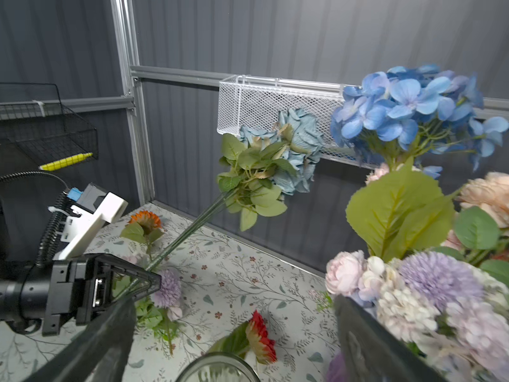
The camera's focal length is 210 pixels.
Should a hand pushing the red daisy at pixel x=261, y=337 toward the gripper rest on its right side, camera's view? yes
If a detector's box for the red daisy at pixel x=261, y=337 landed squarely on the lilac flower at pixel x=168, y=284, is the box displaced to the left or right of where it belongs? left
